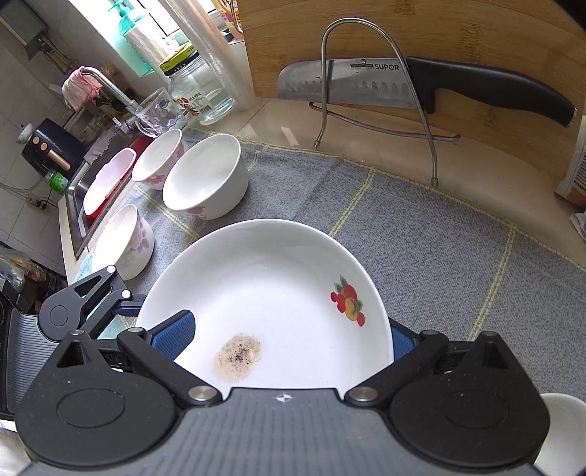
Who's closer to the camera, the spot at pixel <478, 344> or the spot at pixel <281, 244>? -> Should be the spot at pixel <478, 344>.
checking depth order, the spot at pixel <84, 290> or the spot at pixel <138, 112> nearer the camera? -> It looks like the spot at pixel <84, 290> is nearer.
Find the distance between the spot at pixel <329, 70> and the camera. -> Maybe 20.9 centimetres.
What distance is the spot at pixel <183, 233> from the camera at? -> It's 33.2 centimetres away.
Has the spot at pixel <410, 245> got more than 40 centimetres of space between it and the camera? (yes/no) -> No.
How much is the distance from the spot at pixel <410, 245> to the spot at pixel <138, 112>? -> Best guess: 54.9 centimetres.
